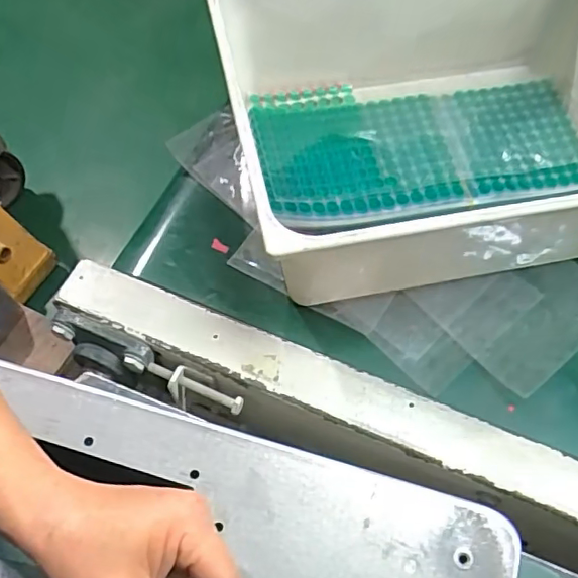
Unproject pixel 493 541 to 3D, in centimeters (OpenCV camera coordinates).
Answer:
(10.3, 12.6, 26.7)

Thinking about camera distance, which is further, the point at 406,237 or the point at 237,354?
the point at 237,354

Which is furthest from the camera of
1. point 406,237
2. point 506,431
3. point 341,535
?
point 506,431

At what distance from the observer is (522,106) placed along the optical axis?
0.582 metres

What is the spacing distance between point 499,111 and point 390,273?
0.246 meters

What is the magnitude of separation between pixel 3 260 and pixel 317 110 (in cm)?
96.0

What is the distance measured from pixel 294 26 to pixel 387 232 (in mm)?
270

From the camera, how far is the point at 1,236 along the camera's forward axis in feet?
4.148

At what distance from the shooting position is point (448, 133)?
1.839 ft

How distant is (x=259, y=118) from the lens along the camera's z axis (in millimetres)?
556

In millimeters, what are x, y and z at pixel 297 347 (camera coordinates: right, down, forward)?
(7, 49, 458)

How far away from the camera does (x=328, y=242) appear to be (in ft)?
1.215

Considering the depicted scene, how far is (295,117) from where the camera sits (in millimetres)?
574

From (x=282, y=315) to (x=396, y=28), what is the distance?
0.996 feet

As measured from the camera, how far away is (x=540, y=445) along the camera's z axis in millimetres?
415

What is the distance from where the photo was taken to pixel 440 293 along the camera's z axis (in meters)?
0.494

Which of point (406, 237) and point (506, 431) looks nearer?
point (406, 237)

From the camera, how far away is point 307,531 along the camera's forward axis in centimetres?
27.0

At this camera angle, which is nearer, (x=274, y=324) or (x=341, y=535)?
(x=341, y=535)

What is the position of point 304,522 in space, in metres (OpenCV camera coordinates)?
(0.008, 0.118, 0.272)

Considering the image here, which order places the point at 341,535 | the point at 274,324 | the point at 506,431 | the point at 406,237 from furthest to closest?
the point at 274,324 → the point at 506,431 → the point at 406,237 → the point at 341,535

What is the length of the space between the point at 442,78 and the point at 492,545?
486 mm

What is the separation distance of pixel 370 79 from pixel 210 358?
336mm
